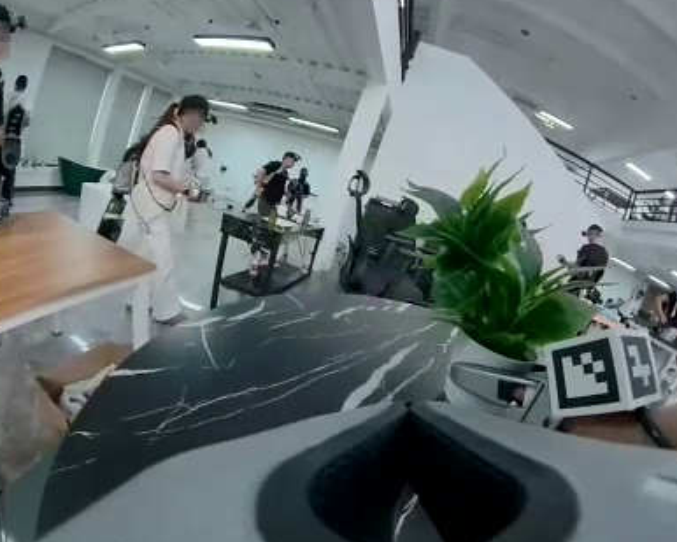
Given 110 centimetres, is the surface at (362, 262) nearer the camera than that? True or false? false
Now determine: the surface at (488, 132) or the surface at (181, 409), which is farther from the camera? the surface at (488, 132)
Distance of the surface at (235, 363) from the lens? Give it in cm. 31 centimetres
Less than 20 centimetres from the camera: is that where the surface at (255, 330) is? True or false? false
